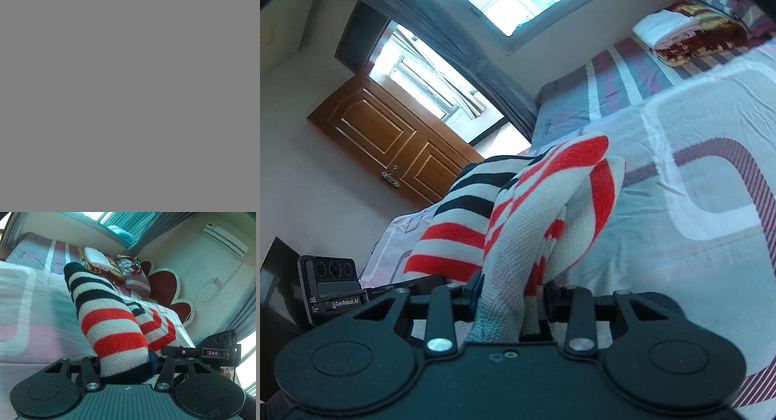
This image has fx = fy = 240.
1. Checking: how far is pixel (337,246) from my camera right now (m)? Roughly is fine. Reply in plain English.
Its depth is about 1.5 m.
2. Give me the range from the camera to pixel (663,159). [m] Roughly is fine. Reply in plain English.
It's roughly 0.2 m from the lens.
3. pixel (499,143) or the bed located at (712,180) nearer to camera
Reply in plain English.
The bed located at (712,180).
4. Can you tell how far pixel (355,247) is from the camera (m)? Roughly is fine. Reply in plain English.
1.7 m, roughly.
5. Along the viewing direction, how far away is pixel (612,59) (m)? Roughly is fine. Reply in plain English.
Its depth is about 1.2 m.
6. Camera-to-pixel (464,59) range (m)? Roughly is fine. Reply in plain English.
That's 1.4 m.
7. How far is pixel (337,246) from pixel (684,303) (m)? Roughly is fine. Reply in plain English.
Roughly 2.1 m in a straight line.
